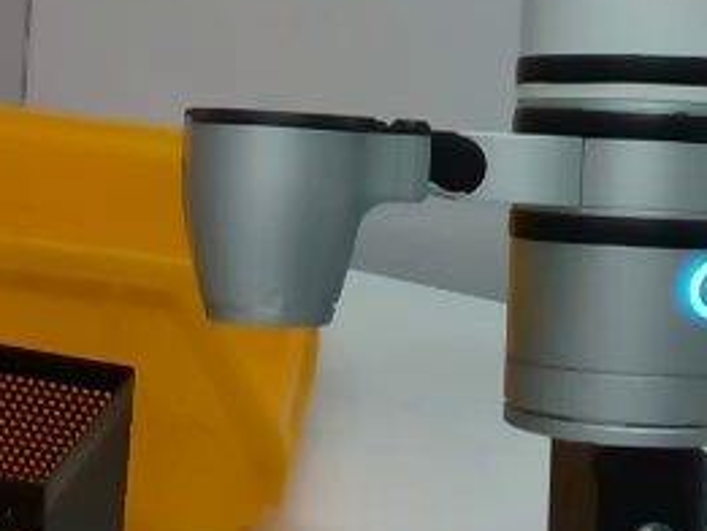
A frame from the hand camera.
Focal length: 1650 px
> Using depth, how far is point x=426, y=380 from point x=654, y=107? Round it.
Straight line: 0.39 meters.
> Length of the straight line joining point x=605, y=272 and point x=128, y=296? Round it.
0.21 meters or so.
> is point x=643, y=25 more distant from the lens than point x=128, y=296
no
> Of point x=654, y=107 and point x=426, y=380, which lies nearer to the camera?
Point x=654, y=107 is in front.
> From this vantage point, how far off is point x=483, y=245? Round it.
0.88 meters.
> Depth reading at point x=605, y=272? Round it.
I'd say 0.36 meters.
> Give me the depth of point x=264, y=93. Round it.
0.87 meters.
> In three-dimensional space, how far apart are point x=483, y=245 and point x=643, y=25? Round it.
They're about 0.53 meters apart.
